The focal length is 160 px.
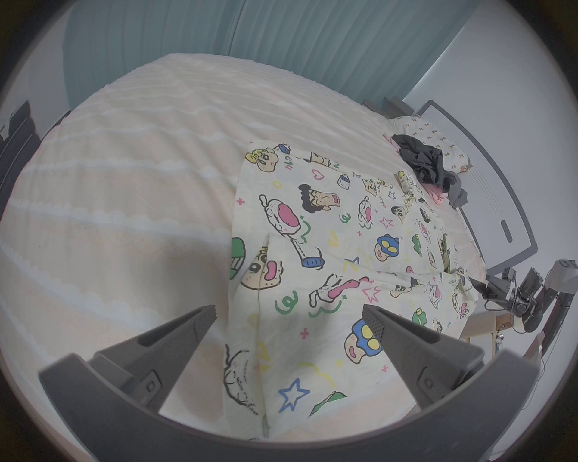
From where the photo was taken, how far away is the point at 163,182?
0.434 ft

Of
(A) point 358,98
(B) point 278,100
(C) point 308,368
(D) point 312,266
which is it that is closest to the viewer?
(C) point 308,368

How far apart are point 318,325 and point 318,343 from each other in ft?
0.047

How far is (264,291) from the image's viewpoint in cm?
11.7

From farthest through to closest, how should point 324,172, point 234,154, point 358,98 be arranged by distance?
point 358,98 > point 324,172 > point 234,154

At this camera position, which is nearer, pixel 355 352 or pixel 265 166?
pixel 355 352

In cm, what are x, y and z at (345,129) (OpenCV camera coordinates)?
(16.9, -30.4, 40.0)

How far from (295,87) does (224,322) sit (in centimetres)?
76.6

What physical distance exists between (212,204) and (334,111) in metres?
0.594

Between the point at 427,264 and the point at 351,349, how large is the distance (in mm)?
259

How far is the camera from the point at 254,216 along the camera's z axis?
0.147 meters

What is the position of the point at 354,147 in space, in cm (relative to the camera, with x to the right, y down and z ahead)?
(16.8, -21.3, 35.1)

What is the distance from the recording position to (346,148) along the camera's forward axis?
32.7 cm

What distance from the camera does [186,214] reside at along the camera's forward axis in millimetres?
128

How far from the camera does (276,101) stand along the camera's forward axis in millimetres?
327

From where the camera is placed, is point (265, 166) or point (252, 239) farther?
point (265, 166)

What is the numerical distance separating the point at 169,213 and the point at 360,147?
0.446 metres

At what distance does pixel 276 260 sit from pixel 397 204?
300 millimetres

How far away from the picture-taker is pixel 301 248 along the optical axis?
0.150m

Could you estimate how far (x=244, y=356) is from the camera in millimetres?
85

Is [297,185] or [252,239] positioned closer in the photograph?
[252,239]

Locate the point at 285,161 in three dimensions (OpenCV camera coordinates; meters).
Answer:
(-0.005, -0.097, 0.206)

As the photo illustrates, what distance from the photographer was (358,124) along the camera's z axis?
1.673 feet
